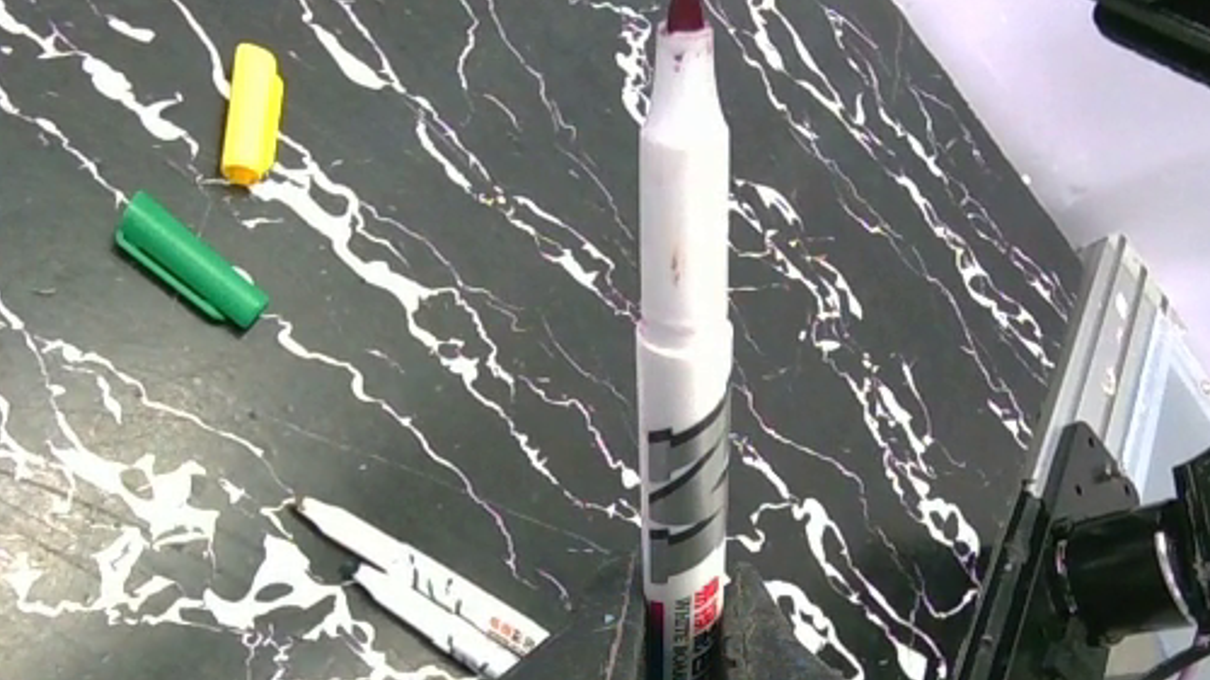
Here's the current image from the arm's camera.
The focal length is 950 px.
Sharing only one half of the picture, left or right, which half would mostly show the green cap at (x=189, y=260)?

left

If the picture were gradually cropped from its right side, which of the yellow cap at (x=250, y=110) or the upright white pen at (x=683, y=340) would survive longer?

the yellow cap

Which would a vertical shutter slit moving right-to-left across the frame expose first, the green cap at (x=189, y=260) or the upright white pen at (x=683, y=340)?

the upright white pen

